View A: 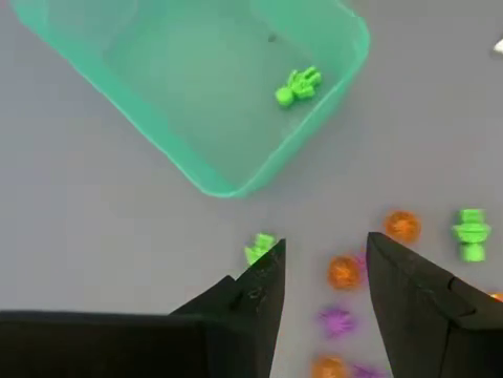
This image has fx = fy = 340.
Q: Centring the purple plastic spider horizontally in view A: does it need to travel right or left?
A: left
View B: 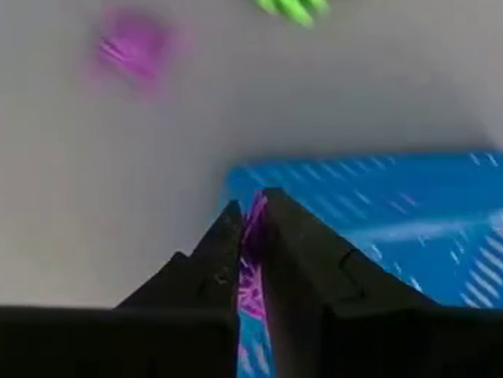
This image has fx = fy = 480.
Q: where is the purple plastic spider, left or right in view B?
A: left
